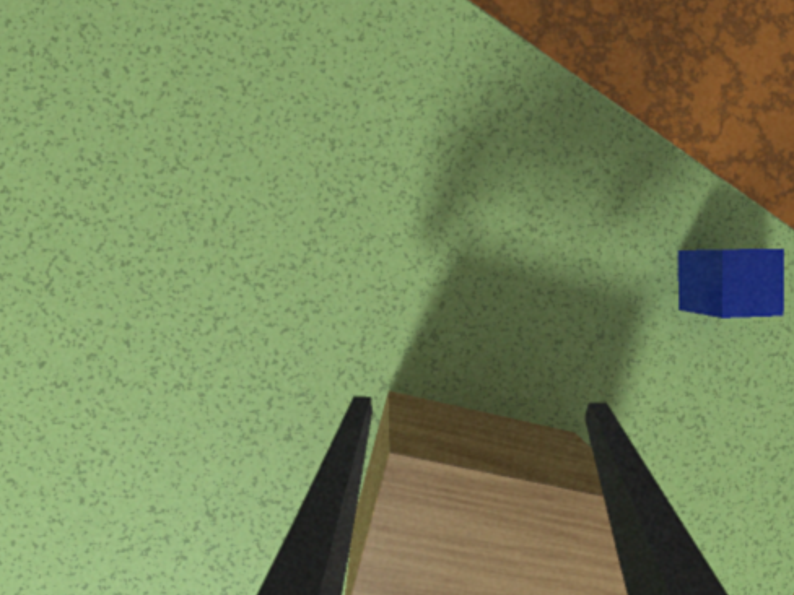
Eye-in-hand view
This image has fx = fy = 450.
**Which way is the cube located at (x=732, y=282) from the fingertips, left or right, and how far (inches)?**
Right by 3.8 inches.

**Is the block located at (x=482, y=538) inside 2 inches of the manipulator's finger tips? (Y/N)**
Y.

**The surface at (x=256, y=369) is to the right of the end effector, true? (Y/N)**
N.

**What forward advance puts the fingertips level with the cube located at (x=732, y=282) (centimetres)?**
5.2 centimetres.

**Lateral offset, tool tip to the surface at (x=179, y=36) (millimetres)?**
Left by 107 millimetres.

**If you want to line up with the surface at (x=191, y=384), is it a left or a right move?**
Left.

